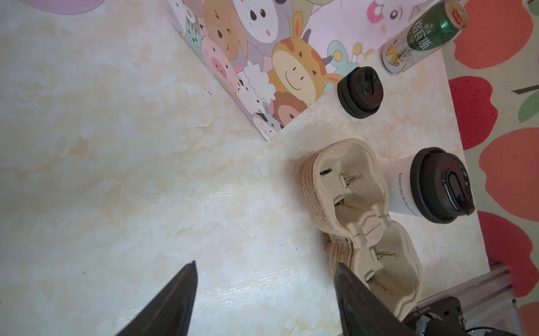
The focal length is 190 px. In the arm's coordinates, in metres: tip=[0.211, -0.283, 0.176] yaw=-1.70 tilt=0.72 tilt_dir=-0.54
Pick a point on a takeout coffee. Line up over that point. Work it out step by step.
Takeout coffee: pixel (431, 186)
Where the gripper would land: (221, 228)
Error right in the image ≈ 0.221 m
Error up in the image ≈ 0.046 m
Image right, in the arm's axes = (cos(yaw), sin(yaw)) = (cos(-1.70), sin(-1.70)) = (-0.129, -0.992)
Image up, in the arm's axes = (-sin(yaw), cos(yaw)) = (0.992, -0.129)
Move = error right · image right + error up · image up = 0.221 · (-0.129, -0.992) + 0.046 · (0.992, -0.129) = (0.017, -0.225) m
Target = tip + move = (0.211, -0.283) + (0.017, -0.225) = (0.228, -0.508) m
Length of the move = √(0.017² + (-0.225)²) = 0.226 m
Already lined up (within 0.02 m)? 0.226 ≥ 0.02, so no
